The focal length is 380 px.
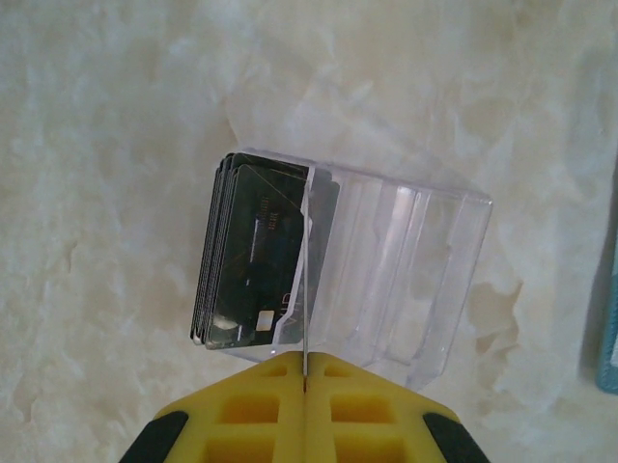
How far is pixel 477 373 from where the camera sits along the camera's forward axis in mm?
211

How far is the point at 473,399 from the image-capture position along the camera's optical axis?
0.698 feet

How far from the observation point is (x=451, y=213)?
207 millimetres

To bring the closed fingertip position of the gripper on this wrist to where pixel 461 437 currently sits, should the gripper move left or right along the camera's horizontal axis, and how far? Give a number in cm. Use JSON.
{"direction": "right", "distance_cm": 2.3}

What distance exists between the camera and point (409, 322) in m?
0.220

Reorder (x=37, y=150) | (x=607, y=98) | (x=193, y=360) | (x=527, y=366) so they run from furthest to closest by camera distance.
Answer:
1. (x=37, y=150)
2. (x=193, y=360)
3. (x=527, y=366)
4. (x=607, y=98)

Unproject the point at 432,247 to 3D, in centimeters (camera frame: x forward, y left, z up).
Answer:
(21.2, -7.2, -0.7)

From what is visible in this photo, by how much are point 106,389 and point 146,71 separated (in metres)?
0.249

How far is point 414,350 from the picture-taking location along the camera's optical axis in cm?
22.1

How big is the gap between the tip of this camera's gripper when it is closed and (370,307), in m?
0.139

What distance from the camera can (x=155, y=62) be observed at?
26.1cm

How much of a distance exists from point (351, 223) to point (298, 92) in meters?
0.086

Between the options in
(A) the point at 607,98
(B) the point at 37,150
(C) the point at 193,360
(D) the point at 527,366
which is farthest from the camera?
(B) the point at 37,150

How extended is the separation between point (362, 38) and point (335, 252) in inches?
4.88

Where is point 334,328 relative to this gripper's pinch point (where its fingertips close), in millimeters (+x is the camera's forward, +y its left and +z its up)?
(142, -19, -24)

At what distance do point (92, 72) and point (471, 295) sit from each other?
302mm

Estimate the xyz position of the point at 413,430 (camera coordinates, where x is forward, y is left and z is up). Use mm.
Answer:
(59, -17, -31)

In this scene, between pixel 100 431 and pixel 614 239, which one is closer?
pixel 614 239

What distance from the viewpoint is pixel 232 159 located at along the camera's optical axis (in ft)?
0.543

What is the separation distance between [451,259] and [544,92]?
0.096 m

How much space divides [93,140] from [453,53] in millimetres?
255

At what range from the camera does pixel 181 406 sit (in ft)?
0.217

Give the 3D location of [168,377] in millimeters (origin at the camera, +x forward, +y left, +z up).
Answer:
(284, 101, -108)

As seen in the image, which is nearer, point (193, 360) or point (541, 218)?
point (541, 218)

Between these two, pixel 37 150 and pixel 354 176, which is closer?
pixel 354 176

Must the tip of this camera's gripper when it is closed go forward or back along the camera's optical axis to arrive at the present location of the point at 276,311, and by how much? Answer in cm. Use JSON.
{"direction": "forward", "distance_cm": 9.6}

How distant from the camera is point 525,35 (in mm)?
188
